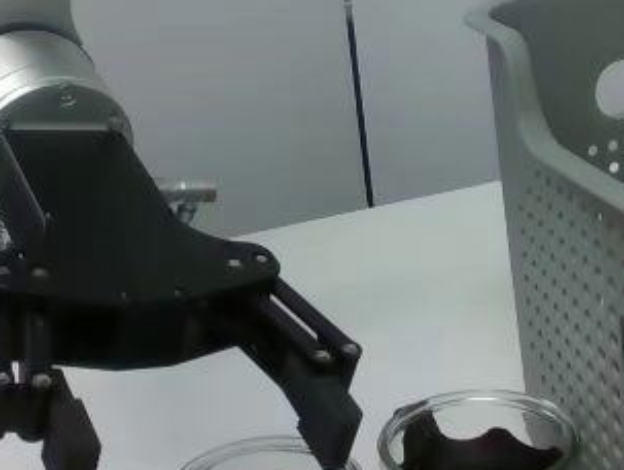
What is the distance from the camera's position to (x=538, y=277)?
1.635 ft

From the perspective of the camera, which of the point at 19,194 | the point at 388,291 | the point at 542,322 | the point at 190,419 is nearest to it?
the point at 19,194

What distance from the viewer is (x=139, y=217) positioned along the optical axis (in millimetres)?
411

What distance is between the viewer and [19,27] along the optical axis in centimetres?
46.9

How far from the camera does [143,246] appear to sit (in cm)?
39.9

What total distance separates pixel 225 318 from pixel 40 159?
0.087m

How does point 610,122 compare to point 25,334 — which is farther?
point 610,122

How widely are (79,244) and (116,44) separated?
0.521m

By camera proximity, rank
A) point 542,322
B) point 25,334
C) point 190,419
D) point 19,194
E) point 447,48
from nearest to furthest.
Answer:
point 25,334
point 19,194
point 542,322
point 190,419
point 447,48

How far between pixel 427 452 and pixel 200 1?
47.7 centimetres

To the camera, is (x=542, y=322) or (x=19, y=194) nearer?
(x=19, y=194)

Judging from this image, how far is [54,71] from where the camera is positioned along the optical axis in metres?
0.451

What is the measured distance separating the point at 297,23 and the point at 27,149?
521 millimetres

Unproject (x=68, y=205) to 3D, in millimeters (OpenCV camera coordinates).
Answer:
(-80, -10, 407)

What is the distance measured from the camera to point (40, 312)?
0.374 meters

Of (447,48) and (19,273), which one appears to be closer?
(19,273)

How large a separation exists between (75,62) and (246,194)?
49.3cm

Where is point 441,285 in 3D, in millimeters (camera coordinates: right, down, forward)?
(75, 29, 736)

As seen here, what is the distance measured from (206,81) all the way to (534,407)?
476 millimetres

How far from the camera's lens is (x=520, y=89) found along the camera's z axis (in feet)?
1.502

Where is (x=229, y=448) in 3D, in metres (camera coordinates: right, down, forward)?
(-0.033, 0.085, 0.505)

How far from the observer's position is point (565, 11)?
1.753 ft

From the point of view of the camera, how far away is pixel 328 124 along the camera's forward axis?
0.957 m
